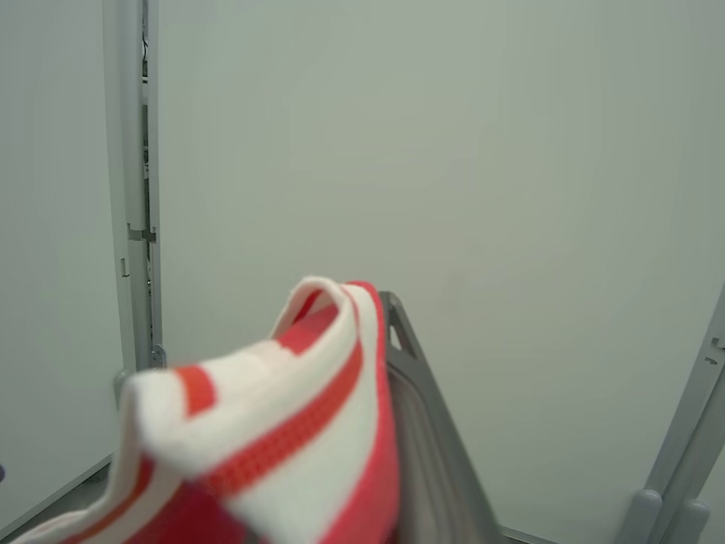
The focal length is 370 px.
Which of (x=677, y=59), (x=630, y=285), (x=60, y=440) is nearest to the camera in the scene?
(x=677, y=59)

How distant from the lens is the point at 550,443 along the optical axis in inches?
21.84

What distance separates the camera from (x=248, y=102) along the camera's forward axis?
55.5 cm

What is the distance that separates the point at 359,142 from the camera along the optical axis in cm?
52.5

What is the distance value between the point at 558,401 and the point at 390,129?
0.46 metres

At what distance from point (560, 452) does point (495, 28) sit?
597 mm

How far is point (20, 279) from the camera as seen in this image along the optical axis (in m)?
0.47

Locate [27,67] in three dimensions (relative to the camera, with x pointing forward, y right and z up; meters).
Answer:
(0.412, -0.396, 0.242)

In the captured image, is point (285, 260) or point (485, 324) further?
point (285, 260)

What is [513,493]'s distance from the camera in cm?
58.9

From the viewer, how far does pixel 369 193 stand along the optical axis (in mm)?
544

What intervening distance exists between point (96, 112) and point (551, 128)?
61.4cm

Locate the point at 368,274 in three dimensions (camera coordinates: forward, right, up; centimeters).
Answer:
(58.2, 1.0, -0.5)

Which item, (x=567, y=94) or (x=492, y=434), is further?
(x=492, y=434)

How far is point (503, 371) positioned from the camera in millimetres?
555

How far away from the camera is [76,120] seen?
483mm

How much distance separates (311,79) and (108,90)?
0.29 meters

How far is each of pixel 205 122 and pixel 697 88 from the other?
65.9 centimetres

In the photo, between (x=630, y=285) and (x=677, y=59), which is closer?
(x=677, y=59)

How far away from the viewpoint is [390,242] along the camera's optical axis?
0.56 meters

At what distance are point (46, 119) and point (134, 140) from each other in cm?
13.9

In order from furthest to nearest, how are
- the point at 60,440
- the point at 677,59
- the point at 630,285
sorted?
the point at 60,440
the point at 630,285
the point at 677,59

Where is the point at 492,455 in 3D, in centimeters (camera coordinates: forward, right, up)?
(58.7, 20.8, -29.4)
